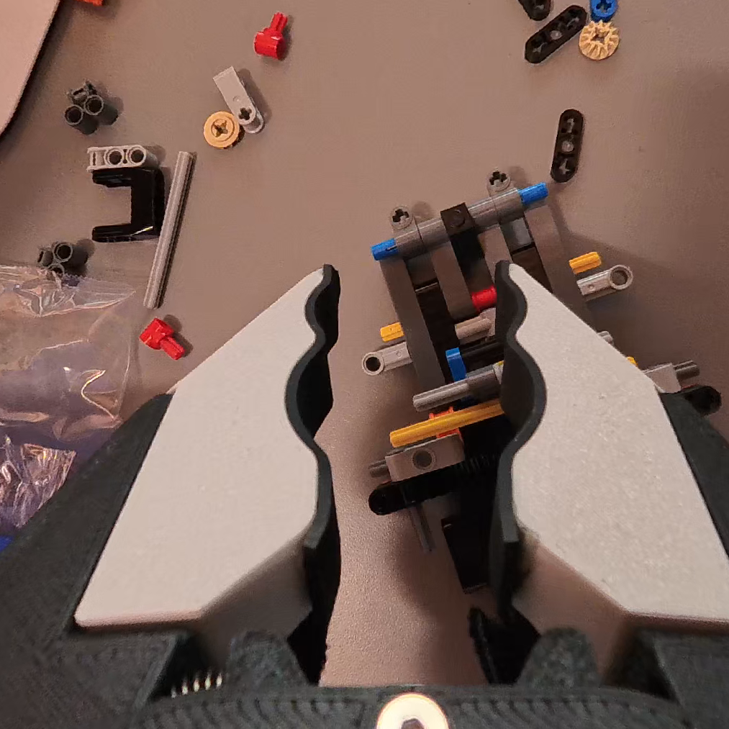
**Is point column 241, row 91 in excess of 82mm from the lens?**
Yes.

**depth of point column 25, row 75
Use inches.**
Its depth is about 8.6in.

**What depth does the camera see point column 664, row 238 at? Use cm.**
Its depth is about 17.6cm.

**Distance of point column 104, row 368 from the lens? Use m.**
Close to 0.208m.

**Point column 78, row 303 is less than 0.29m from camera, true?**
Yes.

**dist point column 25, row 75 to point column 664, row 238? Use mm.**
Best guess: 232mm.

